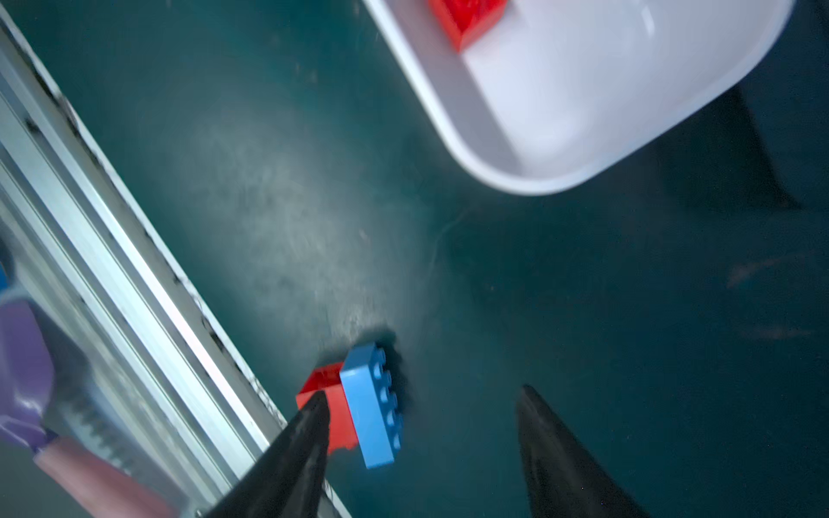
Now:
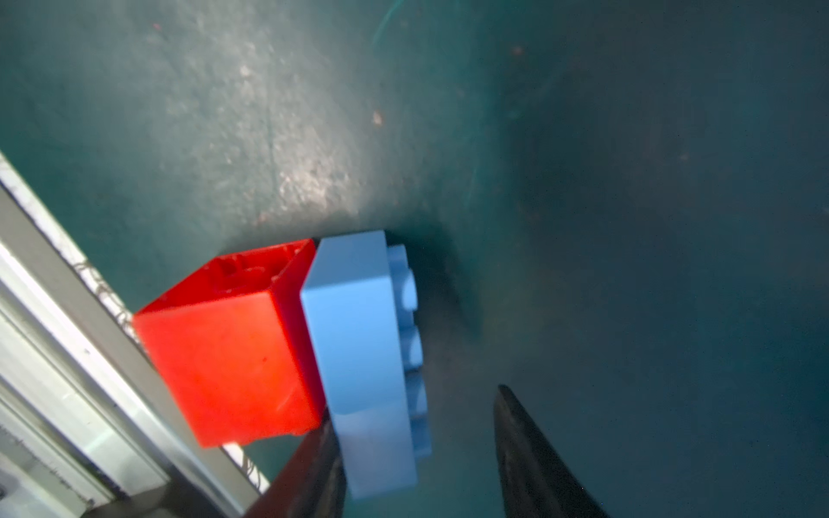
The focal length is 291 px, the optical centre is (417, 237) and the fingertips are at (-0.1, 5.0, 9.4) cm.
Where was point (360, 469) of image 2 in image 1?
[368, 453]
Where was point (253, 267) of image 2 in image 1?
[330, 374]
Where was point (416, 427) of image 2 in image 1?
[393, 430]
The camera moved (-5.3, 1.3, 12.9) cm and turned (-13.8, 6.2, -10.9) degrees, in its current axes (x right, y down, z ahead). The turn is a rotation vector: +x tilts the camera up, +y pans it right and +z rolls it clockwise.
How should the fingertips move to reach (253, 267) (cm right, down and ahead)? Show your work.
In image 1: (330, 374)
Lens distortion: small, but non-square pixels can throw off triangulation
Depth by eye ≈ 8.5 cm
Right of the camera = (x - centre x) × depth / focal length = (253 - 417) × 8.5 / 291 = -4.8 cm
Down from the camera = (y - centre y) × depth / focal length = (267 - 237) × 8.5 / 291 = 0.9 cm
Offset = (right, down, depth) - fingertips = (-4.8, 0.9, 8.5) - (-0.1, 5.0, 9.4) = (-4.7, -4.1, -0.9) cm
If I closed now, would that point be between the fingertips? no
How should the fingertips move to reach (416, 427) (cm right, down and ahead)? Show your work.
In image 1: (393, 430)
Lens distortion: small, but non-square pixels can throw off triangulation
Depth by eye ≈ 7.8 cm
Right of the camera ≈ 0.0 cm
Down from the camera ≈ 4.8 cm
Offset = (right, down, depth) - fingertips = (0.0, 4.8, 7.8) - (-0.1, 5.0, 9.4) = (0.1, -0.2, -1.6) cm
If I closed now, would that point be between the fingertips? maybe
